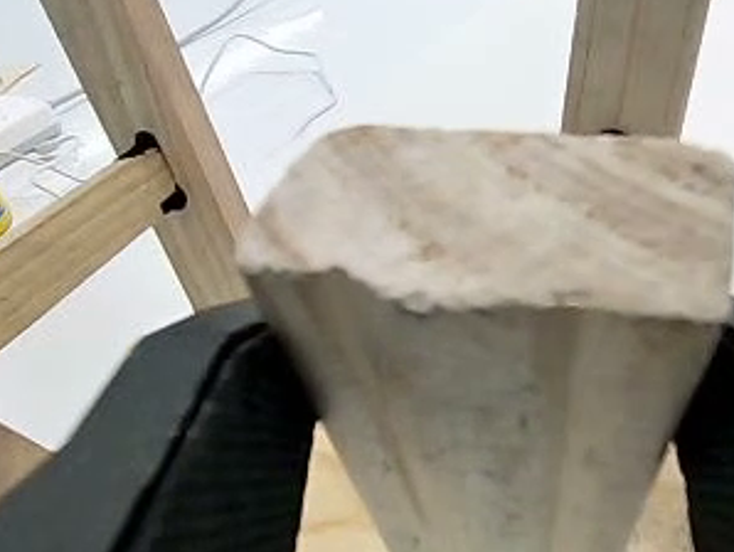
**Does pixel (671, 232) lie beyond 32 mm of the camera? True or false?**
true

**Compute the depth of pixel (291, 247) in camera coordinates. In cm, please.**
7 cm

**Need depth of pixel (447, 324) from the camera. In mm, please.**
66 mm

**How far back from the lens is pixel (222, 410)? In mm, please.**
71 mm

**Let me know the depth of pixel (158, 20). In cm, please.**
23 cm

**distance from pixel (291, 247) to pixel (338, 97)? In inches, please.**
23 in

